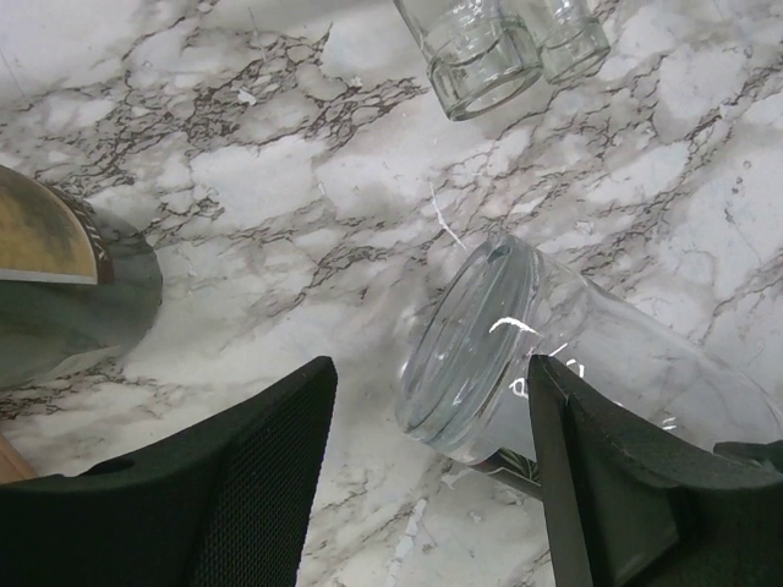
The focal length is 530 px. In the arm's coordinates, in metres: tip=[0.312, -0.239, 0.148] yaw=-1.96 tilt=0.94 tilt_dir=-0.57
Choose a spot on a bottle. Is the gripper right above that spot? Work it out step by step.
Bottle: pixel (45, 268)
Going straight down, the gripper lands at: (378, 348)
Gap right in the image: about -0.101 m
Gap up in the image: about 0.027 m
Image right, in the arm's axes = (cos(yaw), sin(yaw)) = (cos(-1.96), sin(-1.96)) = (-0.379, -0.925)
Image up, in the arm's axes = (-sin(yaw), cos(yaw)) = (0.925, -0.379)
Move = gap right * image right + gap up * image up = -0.101 * (-0.379, -0.925) + 0.027 * (0.925, -0.379) = (0.063, 0.083) m
New position = tip + move = (0.312, -0.239) + (0.063, 0.083) = (0.375, -0.156) m
Distance to move = sqrt(0.063^2 + 0.083^2) = 0.104 m
Lined up (within 0.02 m)? 0.104 >= 0.02, so no
